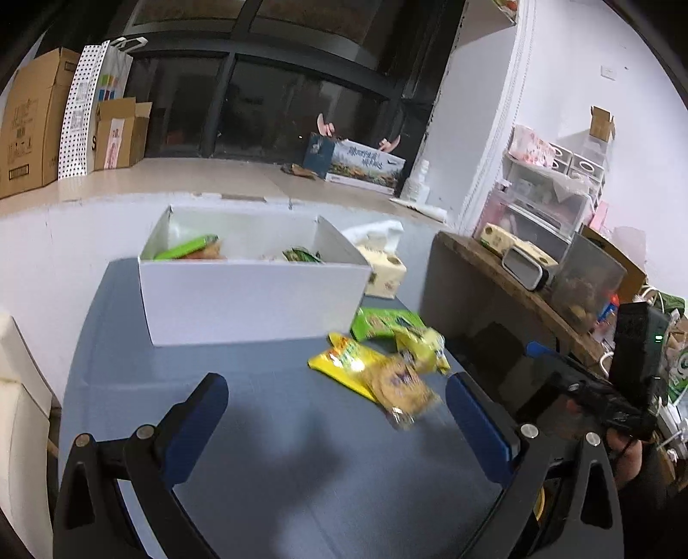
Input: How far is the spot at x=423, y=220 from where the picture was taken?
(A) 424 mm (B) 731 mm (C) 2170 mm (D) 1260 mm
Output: B
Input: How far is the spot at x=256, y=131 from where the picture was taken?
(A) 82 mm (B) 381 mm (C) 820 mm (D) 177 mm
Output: C
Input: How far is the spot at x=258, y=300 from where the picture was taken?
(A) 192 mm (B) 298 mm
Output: B
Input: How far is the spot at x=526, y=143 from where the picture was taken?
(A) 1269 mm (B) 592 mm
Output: B
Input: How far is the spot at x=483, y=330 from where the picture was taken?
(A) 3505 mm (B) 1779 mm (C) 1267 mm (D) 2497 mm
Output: C
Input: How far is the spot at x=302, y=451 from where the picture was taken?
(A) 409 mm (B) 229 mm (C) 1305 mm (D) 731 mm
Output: B
